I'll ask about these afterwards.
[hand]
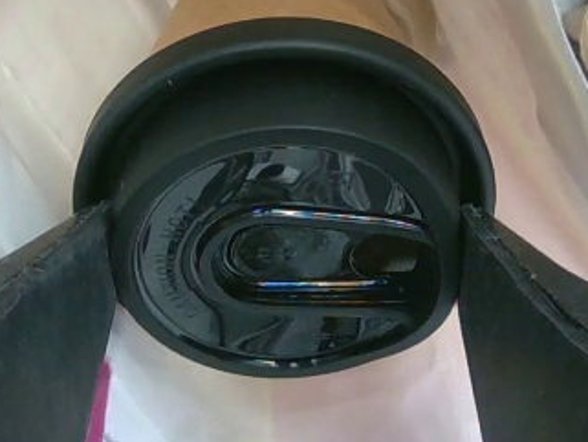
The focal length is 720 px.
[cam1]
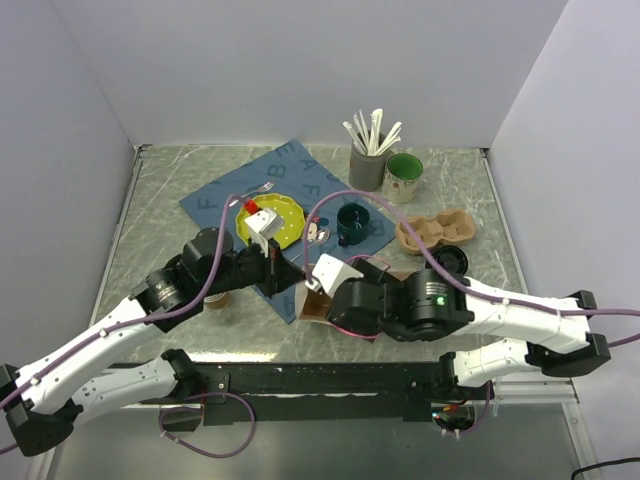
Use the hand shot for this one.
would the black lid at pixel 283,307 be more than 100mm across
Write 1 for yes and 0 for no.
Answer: 0
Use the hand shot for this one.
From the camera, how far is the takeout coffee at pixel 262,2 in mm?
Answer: 152mm.
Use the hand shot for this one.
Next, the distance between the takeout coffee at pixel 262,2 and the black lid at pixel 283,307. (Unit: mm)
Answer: 63mm.
